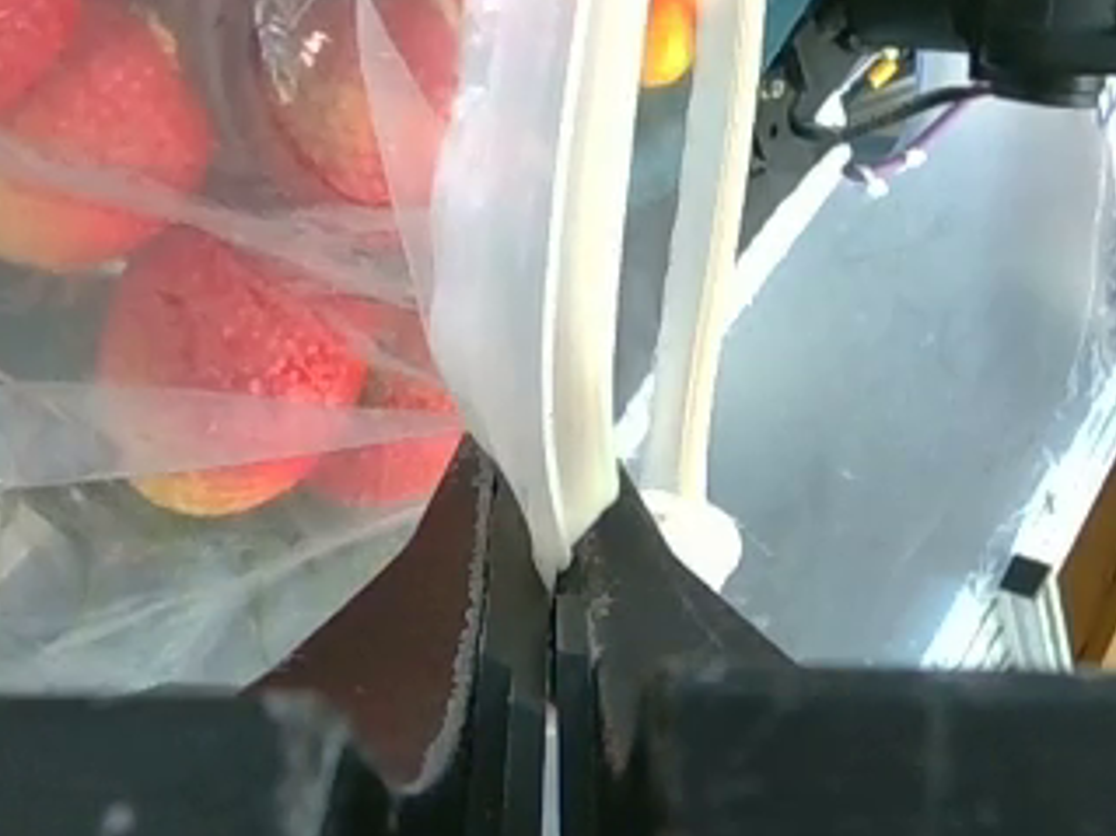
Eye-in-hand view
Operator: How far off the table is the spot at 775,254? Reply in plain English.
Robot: Its height is 0.0 inches.
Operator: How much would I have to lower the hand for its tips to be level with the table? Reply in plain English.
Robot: The drop is 9.0 inches.
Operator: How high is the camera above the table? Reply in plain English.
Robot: It's 12.7 inches up.
